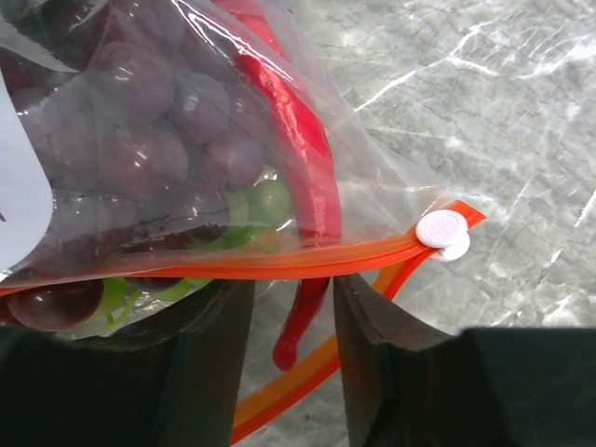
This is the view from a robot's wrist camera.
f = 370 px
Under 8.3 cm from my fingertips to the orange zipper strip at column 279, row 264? yes
